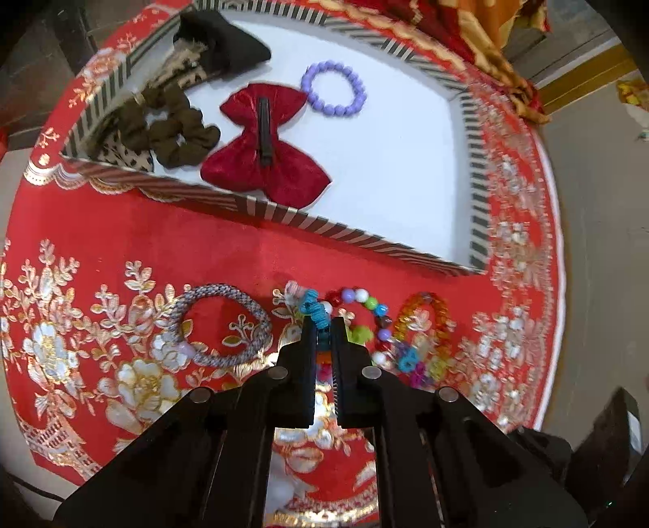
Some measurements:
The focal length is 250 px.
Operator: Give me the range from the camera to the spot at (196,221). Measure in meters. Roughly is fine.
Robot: 0.15 meters.
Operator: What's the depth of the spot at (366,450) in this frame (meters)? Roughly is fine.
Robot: 0.16 meters.
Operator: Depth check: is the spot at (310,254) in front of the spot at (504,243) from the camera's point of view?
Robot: Yep.
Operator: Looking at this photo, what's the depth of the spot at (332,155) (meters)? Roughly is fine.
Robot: 0.18 meters.
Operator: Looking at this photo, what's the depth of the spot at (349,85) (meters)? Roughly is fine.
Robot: 0.19 meters.
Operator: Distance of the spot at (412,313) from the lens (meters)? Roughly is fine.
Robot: 0.19 meters.
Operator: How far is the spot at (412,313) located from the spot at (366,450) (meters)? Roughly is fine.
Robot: 0.12 meters.
